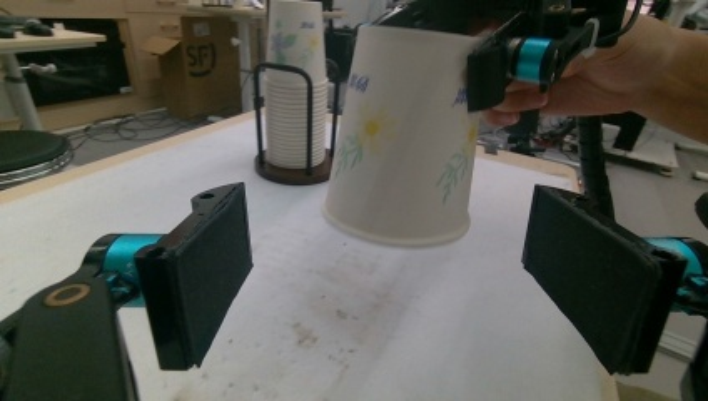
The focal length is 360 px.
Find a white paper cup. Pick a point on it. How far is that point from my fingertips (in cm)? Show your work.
Where the fingertips would meet: pixel (385, 224), depth ≈ 11.4 cm
White paper cup: pixel (396, 203), depth ≈ 14.1 cm
Ahead = object depth - fingertip depth = 14.1 - 11.4 = 2.7 cm
Right of the fingertips ≈ 0.7 cm
Down from the fingertips ≈ -0.6 cm
Straight-line distance = √(ahead² + right² + down²) = √(2.7² + 0.7² + (-0.6)²) = 2.9 cm
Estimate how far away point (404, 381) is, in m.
0.211
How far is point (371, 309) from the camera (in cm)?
25.9
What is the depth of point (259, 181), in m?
0.425
